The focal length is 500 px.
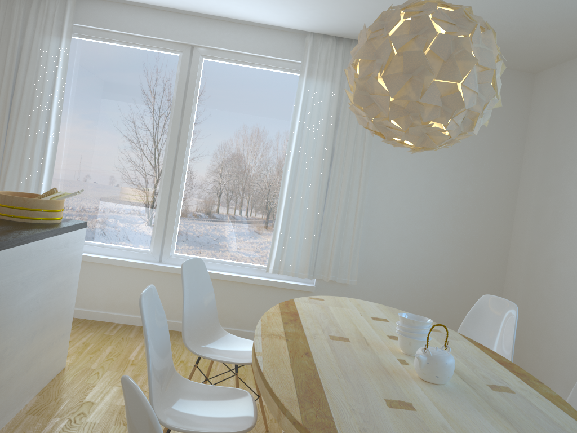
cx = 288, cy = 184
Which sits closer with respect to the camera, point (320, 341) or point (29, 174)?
point (320, 341)

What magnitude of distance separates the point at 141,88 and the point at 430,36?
10.3 feet

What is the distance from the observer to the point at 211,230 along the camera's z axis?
440 centimetres

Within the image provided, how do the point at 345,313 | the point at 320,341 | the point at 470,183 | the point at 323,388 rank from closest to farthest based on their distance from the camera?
the point at 323,388 → the point at 320,341 → the point at 345,313 → the point at 470,183

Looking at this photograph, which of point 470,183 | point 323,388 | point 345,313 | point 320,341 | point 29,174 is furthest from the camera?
point 470,183

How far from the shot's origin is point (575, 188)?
146 inches

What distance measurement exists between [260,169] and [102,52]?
1.70 meters

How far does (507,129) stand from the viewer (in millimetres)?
4484

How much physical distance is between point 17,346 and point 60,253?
1.82 ft

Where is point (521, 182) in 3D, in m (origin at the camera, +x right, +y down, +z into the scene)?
(2.09, -0.02, 4.46)

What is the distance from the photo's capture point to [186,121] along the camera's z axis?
4.35 m

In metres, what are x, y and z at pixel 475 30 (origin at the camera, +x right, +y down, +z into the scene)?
(0.68, -0.57, 1.82)

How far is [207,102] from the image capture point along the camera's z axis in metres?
4.40

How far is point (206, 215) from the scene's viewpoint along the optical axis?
440 centimetres

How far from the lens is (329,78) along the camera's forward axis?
4.30 metres

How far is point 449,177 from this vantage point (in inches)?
175

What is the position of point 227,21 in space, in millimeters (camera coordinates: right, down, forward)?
(-524, -1411, 4311)

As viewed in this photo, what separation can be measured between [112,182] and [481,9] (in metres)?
3.20

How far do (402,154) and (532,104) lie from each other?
1265mm

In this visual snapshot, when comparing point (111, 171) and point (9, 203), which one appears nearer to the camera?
point (9, 203)

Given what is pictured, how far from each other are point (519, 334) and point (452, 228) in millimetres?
1014

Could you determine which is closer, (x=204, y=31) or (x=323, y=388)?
(x=323, y=388)

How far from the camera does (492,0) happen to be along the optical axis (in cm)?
311
